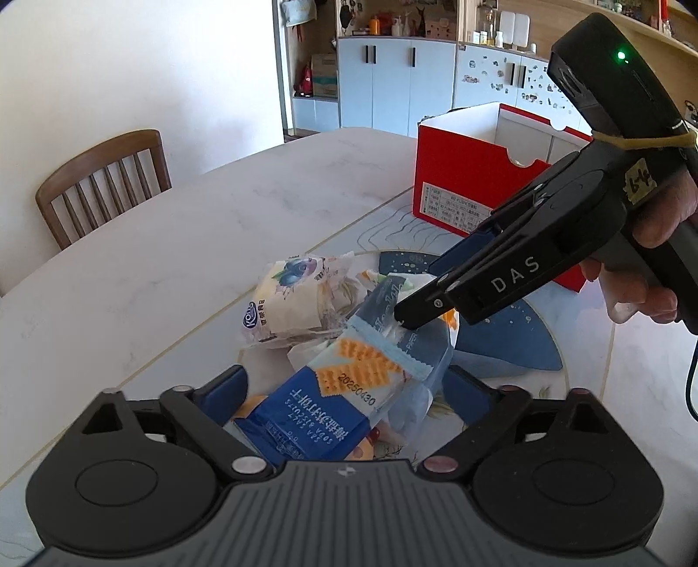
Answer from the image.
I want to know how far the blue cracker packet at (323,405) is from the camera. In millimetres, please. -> The blue cracker packet at (323,405) sits about 132 mm away.
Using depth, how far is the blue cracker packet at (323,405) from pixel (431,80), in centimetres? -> Roughly 225.0 cm.
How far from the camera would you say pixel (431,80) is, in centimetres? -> 177.0 cm from the camera.
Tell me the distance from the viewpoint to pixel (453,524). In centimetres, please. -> Depth: 4.1 cm.
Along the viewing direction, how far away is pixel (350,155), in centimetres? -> Its depth is about 50.3 cm.
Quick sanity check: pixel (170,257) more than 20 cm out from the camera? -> Yes
